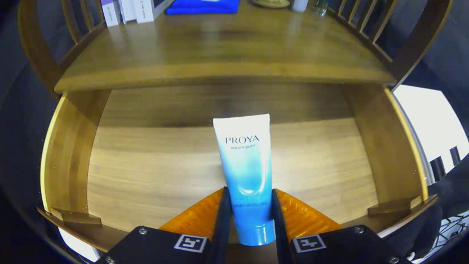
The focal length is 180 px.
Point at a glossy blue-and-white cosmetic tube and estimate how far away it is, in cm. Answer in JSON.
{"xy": [246, 168], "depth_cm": 12.0}
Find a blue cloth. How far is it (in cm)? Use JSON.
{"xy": [205, 5], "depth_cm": 28.4}
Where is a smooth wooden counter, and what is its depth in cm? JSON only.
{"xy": [222, 51], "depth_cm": 22.3}
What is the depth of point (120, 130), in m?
0.26
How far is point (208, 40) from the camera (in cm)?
23.7
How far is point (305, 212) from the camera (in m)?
0.10
